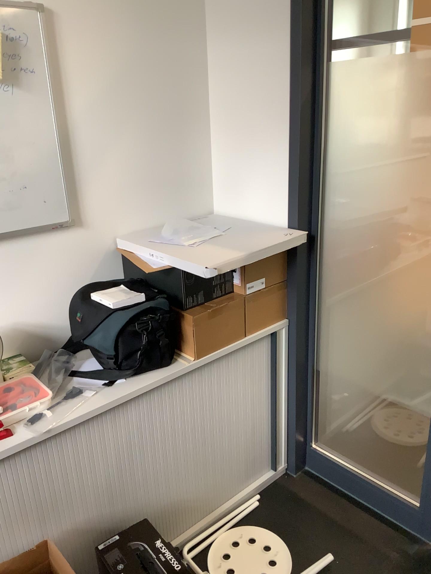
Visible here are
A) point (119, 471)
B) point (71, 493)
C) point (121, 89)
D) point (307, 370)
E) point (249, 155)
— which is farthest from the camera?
point (307, 370)

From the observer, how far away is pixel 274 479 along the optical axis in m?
2.16

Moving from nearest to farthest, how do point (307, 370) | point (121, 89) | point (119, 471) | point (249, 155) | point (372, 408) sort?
point (119, 471) → point (121, 89) → point (249, 155) → point (307, 370) → point (372, 408)

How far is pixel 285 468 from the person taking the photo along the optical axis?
7.18 ft

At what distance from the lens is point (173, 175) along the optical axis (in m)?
1.99

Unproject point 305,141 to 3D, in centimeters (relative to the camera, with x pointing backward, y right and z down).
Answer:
(-175, 33, -51)

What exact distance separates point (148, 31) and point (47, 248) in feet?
2.90

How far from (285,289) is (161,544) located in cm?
101

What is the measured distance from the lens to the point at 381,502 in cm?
197

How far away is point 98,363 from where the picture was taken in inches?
63.3

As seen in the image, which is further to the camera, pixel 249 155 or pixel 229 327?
pixel 249 155

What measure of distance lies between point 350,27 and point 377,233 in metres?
1.36

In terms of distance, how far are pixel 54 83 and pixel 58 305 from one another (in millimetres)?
766

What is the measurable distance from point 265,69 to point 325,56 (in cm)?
22

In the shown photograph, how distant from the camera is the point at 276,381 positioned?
2.03m

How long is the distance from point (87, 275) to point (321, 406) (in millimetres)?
1527

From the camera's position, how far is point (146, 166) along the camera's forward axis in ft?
6.18

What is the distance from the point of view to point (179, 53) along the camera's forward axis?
1.88 meters

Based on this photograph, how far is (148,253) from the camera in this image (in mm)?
1672

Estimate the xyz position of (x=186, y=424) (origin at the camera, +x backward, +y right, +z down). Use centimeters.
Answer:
(-176, -10, 53)

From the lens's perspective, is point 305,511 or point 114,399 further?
point 305,511

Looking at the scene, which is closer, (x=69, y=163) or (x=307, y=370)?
(x=69, y=163)

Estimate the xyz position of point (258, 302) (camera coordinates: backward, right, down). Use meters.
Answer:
(-1.84, 0.17, 0.08)
